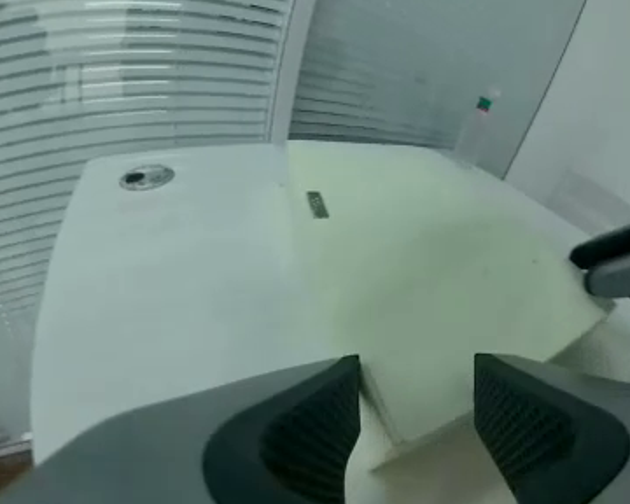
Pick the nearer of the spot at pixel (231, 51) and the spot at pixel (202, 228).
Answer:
The spot at pixel (202, 228).
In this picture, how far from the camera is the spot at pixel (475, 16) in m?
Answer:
~0.390 m.
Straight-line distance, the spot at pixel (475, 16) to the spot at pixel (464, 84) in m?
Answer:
~0.179 m.
